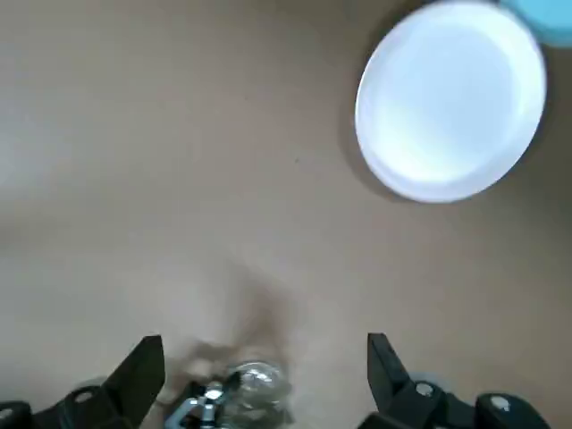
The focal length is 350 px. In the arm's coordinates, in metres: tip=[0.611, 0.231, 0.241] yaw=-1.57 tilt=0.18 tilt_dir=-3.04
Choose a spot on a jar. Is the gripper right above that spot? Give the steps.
Jar: pixel (255, 386)
Going straight down, the gripper lands at: (275, 202)
Gap right in the picture ≈ -0.032 m
Gap up in the picture ≈ -0.250 m
Picture right, in the arm's axes = (cos(yaw), sin(yaw)) = (cos(-1.57), sin(-1.57)) = (0.001, -1.000)
Picture up, in the arm's axes = (-sin(yaw), cos(yaw)) = (1.000, 0.001)
Move = gap right * picture right + gap up * picture up = -0.032 * (0.001, -1.000) + (-0.250) * (1.000, 0.001) = (-0.250, 0.032) m
New position = tip + move = (0.611, 0.231) + (-0.250, 0.032) = (0.361, 0.263) m
Length of the move = sqrt((-0.250)^2 + 0.032^2) = 0.252 m
Lined up (within 0.02 m)? 0.252 >= 0.02, so no
